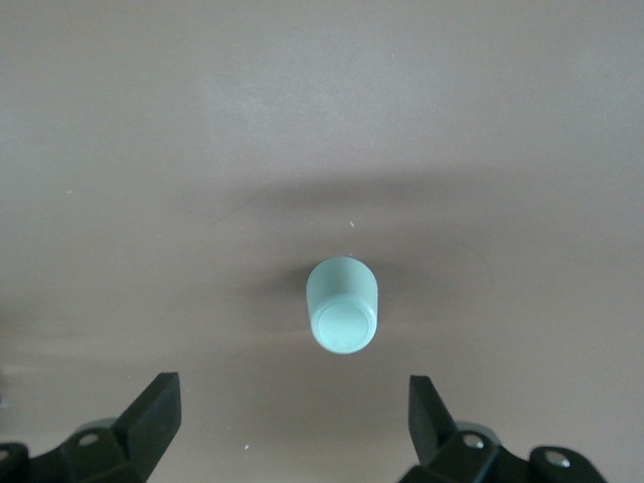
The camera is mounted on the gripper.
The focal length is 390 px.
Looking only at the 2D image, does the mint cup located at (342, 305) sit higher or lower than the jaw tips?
higher
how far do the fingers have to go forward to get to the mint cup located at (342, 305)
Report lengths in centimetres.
15.8 cm
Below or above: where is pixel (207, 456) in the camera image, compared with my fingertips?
below
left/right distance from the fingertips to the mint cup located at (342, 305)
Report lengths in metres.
0.027 m right
